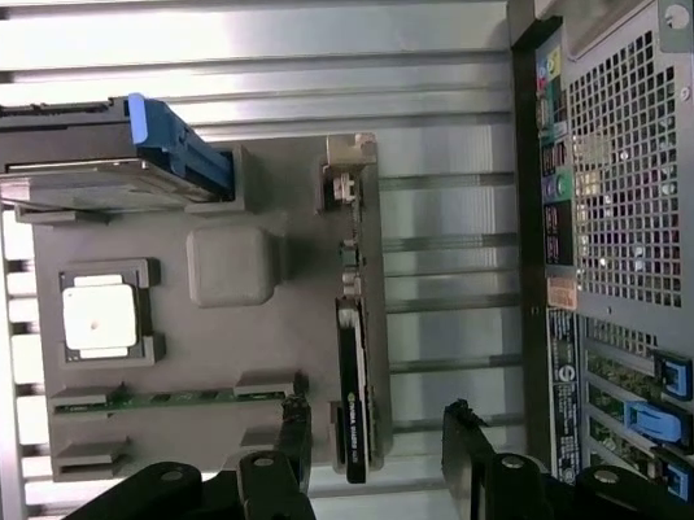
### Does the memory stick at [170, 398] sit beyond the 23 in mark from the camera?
No.

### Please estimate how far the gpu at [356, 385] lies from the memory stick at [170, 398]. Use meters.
About 0.128 m.

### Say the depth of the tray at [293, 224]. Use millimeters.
About 324 mm.

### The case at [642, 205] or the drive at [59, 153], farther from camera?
The case.

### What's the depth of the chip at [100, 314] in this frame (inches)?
About 12.0 in.

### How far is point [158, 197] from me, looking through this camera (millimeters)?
About 260 mm.

